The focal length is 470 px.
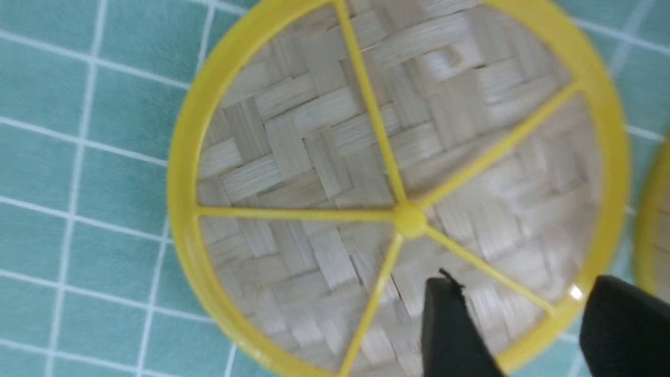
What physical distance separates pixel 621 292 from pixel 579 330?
1.5 centimetres

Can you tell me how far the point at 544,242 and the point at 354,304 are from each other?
0.102 metres

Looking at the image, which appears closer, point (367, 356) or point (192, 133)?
point (192, 133)

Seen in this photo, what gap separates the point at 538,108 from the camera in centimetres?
23.1

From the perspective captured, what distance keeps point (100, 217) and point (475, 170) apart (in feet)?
0.622

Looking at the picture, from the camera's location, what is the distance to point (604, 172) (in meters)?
0.236

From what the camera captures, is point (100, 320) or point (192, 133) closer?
point (192, 133)

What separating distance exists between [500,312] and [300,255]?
0.358 feet

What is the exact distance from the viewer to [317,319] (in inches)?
9.83

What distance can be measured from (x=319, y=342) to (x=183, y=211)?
3.89 inches

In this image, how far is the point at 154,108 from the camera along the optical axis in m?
0.229

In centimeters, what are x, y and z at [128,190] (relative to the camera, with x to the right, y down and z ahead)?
(-10.4, -0.2, 23.8)

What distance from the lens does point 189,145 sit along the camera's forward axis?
216 mm

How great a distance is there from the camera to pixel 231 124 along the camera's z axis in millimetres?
229

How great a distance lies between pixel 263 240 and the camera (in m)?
0.237

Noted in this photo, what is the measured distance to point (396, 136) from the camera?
0.765 ft

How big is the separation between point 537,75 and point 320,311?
0.524 feet

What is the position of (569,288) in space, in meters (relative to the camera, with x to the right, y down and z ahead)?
(0.120, 0.049, 0.246)

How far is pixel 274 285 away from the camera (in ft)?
0.807

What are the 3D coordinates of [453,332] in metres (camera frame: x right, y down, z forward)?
(0.023, 0.027, 0.092)
